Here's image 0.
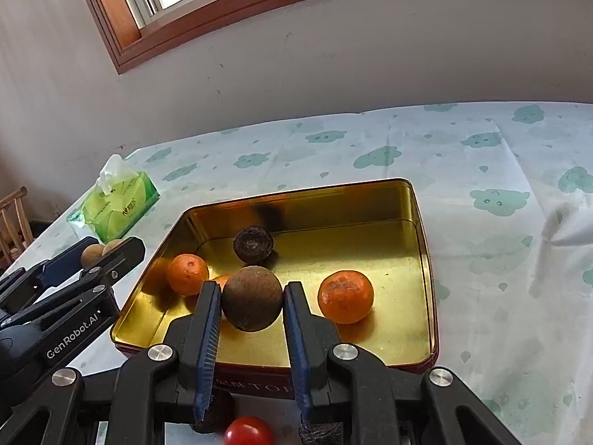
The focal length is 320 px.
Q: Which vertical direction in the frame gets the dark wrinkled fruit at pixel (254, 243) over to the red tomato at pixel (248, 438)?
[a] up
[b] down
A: [b]
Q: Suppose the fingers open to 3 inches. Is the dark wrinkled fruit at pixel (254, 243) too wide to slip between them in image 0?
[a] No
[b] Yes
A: [a]
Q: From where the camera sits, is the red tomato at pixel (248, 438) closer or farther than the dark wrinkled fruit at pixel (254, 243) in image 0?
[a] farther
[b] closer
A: [b]
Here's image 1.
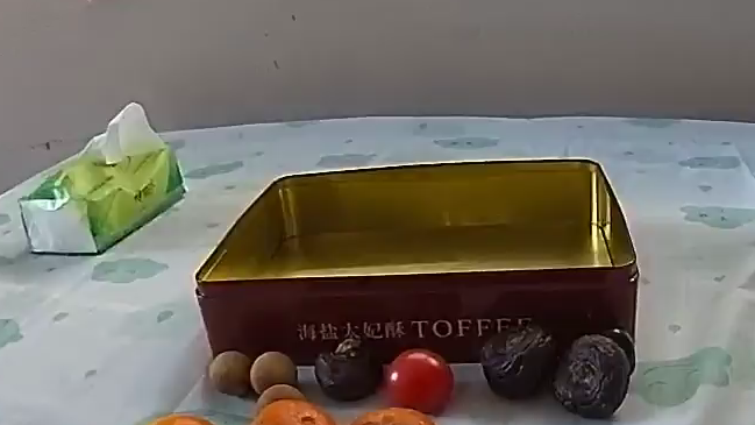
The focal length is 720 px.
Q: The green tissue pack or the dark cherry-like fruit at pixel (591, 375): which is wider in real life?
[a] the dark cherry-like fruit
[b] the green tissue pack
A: [b]
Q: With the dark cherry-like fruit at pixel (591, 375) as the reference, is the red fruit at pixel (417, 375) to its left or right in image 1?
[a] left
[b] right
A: [a]
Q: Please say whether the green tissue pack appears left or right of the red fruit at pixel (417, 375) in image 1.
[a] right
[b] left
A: [b]
